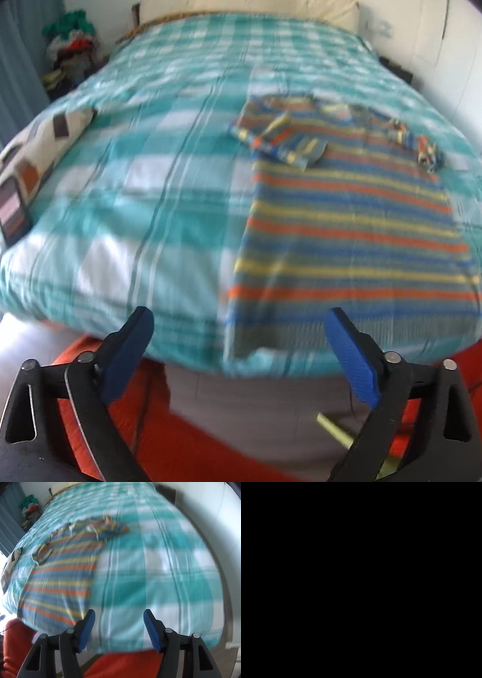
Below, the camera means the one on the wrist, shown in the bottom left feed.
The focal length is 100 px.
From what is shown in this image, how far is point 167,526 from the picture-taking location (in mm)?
318

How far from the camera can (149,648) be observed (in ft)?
0.556

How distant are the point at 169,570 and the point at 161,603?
9.9 cm

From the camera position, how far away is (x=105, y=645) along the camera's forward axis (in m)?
0.194

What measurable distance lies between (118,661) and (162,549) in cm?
33.8

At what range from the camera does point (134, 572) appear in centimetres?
25.9

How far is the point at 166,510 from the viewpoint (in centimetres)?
36.8

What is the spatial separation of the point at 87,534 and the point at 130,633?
15.44 inches

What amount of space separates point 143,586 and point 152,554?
10.8cm

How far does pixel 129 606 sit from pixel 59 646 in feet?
0.565

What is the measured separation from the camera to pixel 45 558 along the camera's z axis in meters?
0.362

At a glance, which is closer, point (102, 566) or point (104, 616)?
point (104, 616)

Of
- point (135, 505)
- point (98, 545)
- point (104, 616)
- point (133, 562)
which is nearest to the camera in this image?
point (104, 616)

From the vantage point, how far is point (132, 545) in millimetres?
302

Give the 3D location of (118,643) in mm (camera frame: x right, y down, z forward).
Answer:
(-4, 141, 188)

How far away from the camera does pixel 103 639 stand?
7.76 inches

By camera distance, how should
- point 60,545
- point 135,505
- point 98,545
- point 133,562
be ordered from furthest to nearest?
point 135,505 > point 60,545 > point 98,545 > point 133,562

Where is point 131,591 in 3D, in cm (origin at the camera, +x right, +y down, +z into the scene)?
(2.6, 2.8, 23.2)

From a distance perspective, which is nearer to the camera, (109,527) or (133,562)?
(133,562)

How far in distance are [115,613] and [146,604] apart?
71 millimetres

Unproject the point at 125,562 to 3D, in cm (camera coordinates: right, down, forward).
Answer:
(1.4, -5.1, 27.7)

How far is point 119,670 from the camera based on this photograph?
161 mm

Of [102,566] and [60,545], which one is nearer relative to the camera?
[102,566]
